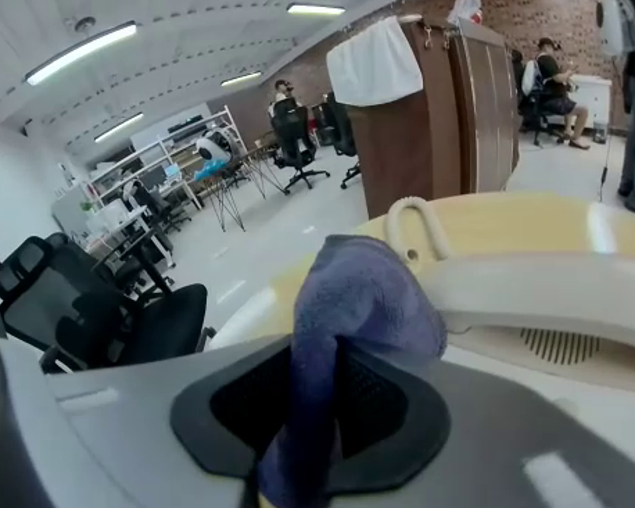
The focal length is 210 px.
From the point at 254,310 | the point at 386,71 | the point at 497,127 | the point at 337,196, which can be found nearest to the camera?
the point at 254,310

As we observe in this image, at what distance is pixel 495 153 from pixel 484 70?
41.3 cm

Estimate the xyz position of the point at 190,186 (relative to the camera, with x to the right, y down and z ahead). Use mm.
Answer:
(-2735, -1398, 3921)

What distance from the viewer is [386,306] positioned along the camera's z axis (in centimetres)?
9.8

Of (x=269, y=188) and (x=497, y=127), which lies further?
(x=269, y=188)

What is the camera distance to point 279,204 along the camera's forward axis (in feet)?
8.336

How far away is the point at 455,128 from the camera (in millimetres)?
603

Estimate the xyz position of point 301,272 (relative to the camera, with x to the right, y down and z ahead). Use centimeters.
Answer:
(-2.0, 2.3, 25.8)

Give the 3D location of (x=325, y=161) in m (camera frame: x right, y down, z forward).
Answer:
(0.132, -1.575, 3.347)

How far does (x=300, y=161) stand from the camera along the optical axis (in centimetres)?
243.9

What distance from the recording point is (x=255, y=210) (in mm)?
2673

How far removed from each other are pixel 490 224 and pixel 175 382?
29.0cm

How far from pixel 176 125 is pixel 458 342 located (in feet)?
19.417

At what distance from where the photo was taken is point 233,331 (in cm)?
21.8

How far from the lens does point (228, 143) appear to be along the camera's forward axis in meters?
2.097

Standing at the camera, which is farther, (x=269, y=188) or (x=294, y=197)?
(x=269, y=188)

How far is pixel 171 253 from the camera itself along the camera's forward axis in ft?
8.322

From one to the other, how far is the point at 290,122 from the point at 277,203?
100.2 cm

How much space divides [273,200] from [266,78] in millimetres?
4261

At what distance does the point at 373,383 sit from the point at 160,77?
204.62 inches

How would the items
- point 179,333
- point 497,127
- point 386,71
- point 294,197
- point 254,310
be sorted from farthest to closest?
point 294,197
point 497,127
point 179,333
point 386,71
point 254,310

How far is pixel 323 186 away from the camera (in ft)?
8.249

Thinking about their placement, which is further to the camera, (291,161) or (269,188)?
(269,188)
